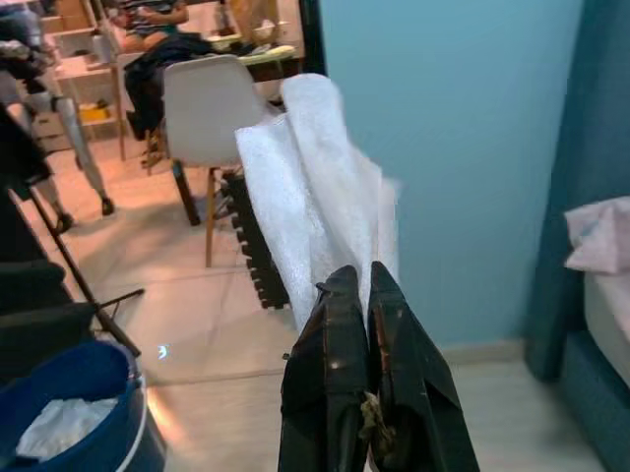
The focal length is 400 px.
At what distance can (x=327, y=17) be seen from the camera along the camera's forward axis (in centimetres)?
59.7

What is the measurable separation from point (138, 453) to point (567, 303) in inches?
35.11

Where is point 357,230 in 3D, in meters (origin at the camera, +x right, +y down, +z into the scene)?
(0.011, 0.000, 0.109)

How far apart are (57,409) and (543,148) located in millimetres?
1132

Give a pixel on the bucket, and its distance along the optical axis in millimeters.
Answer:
(75, 408), 882 millimeters

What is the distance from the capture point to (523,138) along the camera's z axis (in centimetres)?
73.3

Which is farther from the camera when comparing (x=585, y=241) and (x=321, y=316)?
(x=585, y=241)

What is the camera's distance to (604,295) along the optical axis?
23.04 inches

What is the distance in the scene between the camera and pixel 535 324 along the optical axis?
85.7 centimetres

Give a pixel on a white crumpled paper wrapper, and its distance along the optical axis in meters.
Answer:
(315, 187), 0.117 meters

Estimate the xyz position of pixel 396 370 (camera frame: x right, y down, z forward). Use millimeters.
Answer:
(13, 22, 64)

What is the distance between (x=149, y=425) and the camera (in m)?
0.839

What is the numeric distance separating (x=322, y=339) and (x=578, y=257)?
65.0cm

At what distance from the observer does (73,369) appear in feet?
2.930

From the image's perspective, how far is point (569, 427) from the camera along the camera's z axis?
32.31 inches

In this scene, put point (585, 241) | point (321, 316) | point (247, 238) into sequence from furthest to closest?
point (247, 238), point (585, 241), point (321, 316)

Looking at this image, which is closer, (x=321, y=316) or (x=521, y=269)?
(x=321, y=316)

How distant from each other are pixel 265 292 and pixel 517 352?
708 millimetres

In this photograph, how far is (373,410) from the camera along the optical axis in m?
0.062
